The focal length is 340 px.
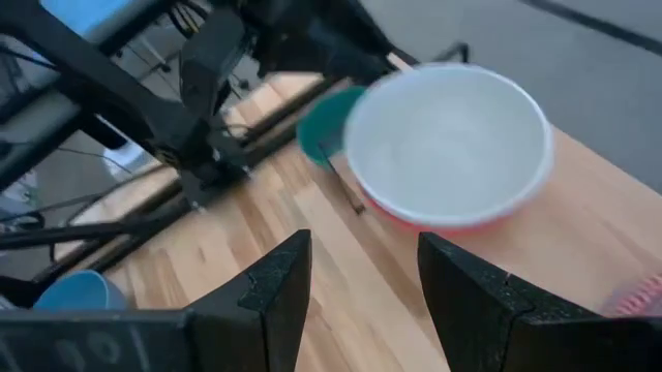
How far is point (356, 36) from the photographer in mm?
237

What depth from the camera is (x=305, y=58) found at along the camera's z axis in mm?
218

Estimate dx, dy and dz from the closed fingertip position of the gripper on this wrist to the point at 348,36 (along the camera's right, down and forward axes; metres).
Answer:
(-0.001, -0.127, 0.129)

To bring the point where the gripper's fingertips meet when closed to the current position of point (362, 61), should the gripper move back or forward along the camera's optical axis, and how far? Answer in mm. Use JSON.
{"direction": "forward", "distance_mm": 116}

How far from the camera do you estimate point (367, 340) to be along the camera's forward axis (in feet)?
1.381

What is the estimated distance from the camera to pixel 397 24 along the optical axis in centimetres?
197.7

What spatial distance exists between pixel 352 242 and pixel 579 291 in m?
0.290

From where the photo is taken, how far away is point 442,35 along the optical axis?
181.4cm

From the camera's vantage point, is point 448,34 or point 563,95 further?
point 448,34

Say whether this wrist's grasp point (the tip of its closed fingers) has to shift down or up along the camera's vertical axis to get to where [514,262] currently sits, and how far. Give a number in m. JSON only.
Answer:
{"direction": "down", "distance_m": 0.044}

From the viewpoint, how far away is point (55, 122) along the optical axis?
0.769 metres

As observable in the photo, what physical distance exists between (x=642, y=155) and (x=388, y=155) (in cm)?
140.3

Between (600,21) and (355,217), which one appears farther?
(600,21)

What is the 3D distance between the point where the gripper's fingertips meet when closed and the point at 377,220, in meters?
0.396

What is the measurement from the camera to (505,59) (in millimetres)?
1606

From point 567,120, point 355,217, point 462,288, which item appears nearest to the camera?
point 462,288

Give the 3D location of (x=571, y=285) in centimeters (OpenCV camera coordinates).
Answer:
(18.3, 7.6, 25.7)

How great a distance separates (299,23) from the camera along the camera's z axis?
20.0cm

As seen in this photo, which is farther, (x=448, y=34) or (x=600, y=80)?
(x=448, y=34)

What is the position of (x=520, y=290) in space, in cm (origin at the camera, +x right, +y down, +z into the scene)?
(3.6, 2.0, 6.5)

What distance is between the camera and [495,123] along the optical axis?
27.3 cm

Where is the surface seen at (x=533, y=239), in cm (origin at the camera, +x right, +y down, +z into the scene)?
(16.7, 4.3, 28.1)

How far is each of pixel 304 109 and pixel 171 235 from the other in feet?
1.110

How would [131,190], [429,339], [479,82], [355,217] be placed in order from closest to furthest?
[479,82]
[429,339]
[355,217]
[131,190]

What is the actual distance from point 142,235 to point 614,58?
1.877 m

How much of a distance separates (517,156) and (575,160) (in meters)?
0.096

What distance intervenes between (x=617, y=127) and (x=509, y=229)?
1.379 meters
